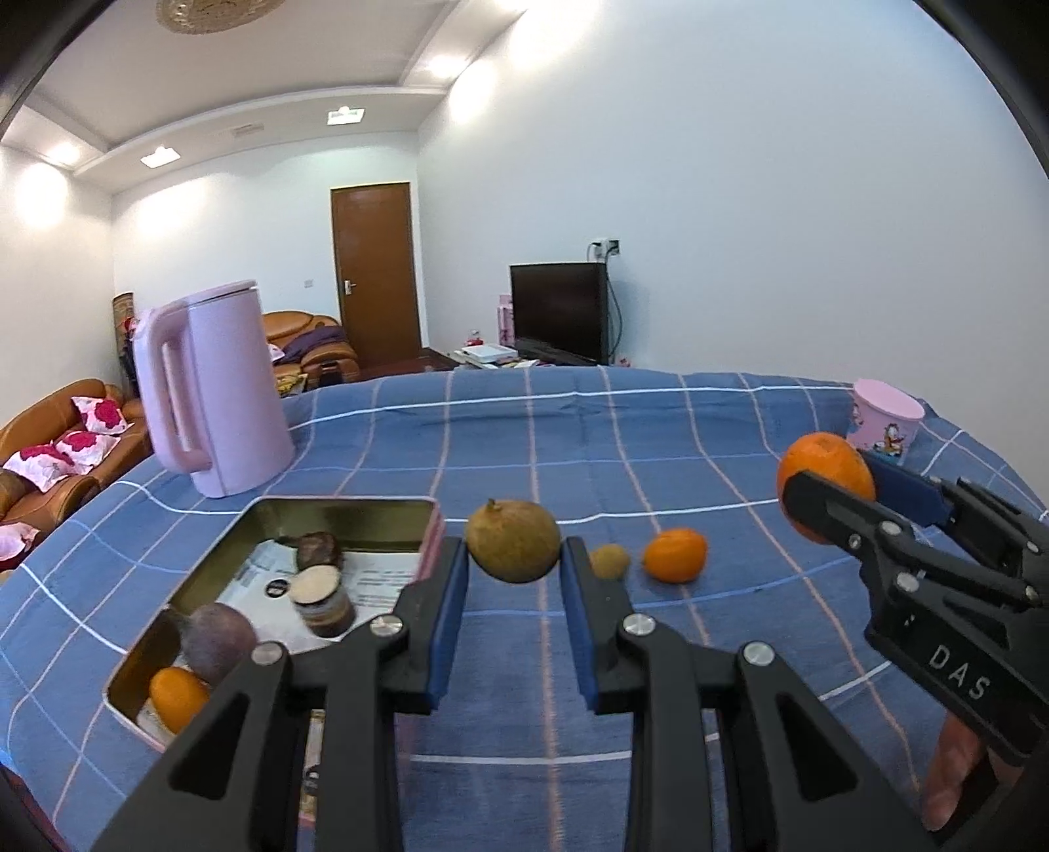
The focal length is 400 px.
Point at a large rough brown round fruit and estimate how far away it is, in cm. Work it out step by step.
Position in the image: (511, 537)
Edges: (466, 542), (560, 542)
Size in pixels = 560 - 466 = 94 px
Physical size ~ 2.7 cm
Distance = focal length * physical size / size in pixels = 400 * 2.7 / 94 = 11.5 cm
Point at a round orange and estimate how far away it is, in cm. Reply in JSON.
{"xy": [675, 557], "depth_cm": 21.9}
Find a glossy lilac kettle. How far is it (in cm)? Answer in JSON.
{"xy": [216, 421], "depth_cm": 31.7}
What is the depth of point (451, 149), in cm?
268.7
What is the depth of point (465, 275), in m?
3.024
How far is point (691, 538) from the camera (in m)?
0.223
